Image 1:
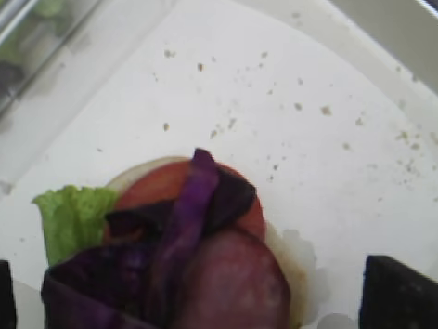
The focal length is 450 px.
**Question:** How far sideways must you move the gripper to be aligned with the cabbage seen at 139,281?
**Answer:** 0.015 meters left, more or less.

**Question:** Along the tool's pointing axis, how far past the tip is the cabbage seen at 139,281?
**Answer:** Roughly 0.012 meters ahead of the tips.

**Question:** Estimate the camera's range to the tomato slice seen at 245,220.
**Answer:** I'd estimate 0.153 meters.

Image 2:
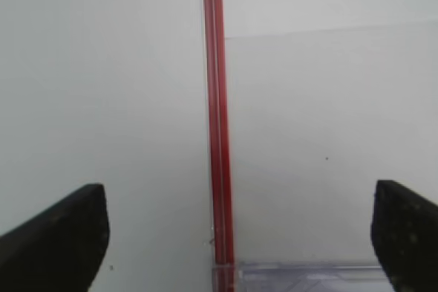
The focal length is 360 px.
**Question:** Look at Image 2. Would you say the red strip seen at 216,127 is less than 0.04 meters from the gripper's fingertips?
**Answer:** no

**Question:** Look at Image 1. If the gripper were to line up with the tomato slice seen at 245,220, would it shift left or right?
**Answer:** My answer: right.

